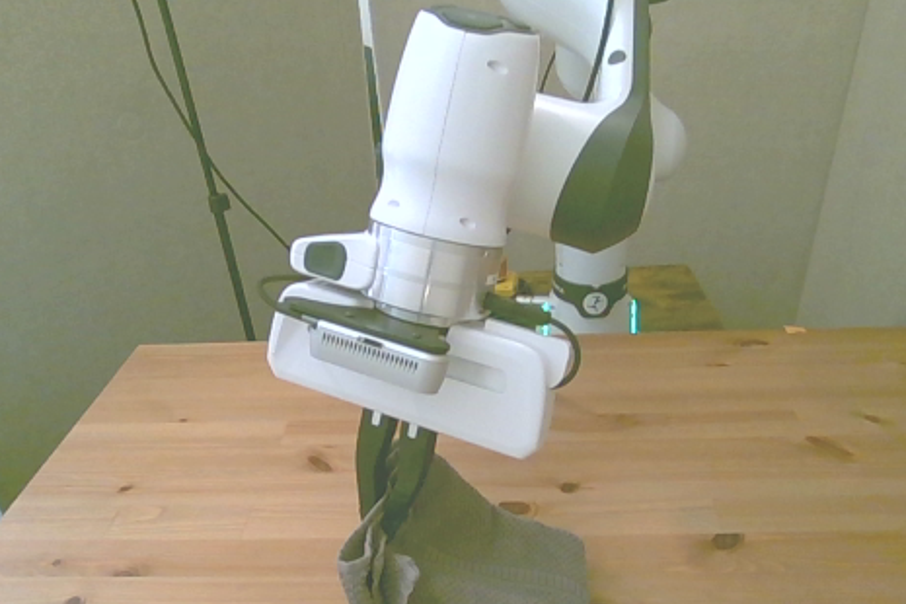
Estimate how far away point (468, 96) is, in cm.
42.0
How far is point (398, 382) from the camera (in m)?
0.50
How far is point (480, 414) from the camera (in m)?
0.49
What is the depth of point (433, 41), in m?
0.42
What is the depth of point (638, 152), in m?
0.50
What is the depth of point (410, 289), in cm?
45.5
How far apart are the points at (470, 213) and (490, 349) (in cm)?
8.4
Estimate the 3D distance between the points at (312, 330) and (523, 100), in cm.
20.1
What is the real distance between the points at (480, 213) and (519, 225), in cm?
9.2
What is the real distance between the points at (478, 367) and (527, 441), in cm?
5.6
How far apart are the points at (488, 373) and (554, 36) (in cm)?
33.6
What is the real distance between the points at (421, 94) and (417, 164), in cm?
3.8
